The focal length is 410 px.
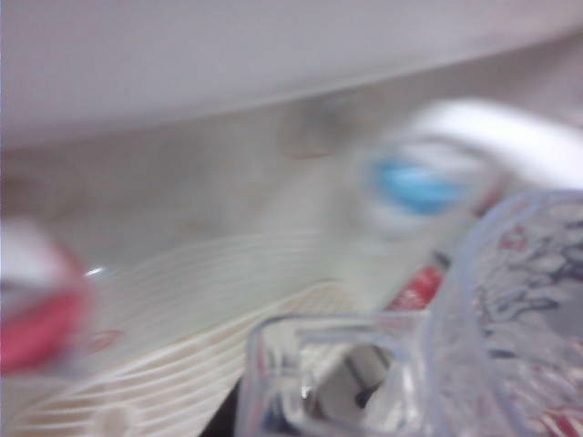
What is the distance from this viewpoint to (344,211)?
22.0 cm

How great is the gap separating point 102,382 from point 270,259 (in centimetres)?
12.2

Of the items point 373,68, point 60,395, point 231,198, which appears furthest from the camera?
point 60,395

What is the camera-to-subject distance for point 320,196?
191 millimetres

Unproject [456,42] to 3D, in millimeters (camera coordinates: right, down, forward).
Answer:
(29, -33, 77)

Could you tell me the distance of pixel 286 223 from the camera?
0.648 ft

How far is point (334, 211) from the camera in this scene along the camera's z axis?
0.214m

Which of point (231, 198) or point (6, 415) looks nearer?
point (231, 198)

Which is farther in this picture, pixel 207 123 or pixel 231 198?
pixel 231 198

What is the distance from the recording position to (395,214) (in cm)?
11.6

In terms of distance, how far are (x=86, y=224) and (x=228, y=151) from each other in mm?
50

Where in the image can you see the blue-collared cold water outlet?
[414, 185]

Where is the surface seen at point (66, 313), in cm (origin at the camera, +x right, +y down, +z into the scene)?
(-4.1, 1.6, 7.3)

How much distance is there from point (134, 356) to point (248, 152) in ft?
0.530

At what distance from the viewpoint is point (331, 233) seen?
235 millimetres

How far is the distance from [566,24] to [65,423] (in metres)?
0.279

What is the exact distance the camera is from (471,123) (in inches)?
3.67

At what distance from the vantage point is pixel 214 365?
0.854 feet
